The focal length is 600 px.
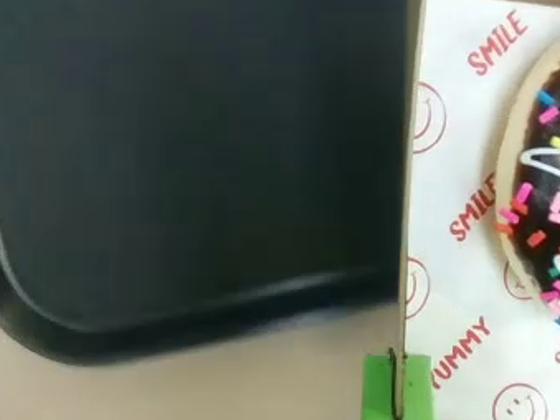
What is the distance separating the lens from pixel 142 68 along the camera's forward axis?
0.804 ft

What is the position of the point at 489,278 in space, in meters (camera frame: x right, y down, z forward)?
(0.054, 0.018, 0.149)

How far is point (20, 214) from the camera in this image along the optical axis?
0.257 meters

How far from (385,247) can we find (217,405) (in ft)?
0.349

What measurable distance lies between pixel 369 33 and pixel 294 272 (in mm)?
103

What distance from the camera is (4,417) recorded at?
0.903ft

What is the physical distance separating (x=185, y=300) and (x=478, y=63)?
164 mm

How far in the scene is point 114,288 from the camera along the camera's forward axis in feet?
0.845

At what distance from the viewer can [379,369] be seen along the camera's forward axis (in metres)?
0.128

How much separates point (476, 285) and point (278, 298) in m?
0.117

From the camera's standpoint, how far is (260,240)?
0.252 metres

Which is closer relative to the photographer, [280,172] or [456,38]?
[456,38]

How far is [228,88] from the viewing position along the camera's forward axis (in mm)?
244

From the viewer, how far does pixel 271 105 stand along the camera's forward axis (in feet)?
0.799

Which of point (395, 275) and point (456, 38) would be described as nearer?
point (456, 38)

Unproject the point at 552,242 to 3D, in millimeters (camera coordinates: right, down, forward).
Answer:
(60, 7, 125)

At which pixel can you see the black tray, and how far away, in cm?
(159, 48), 24.4 cm
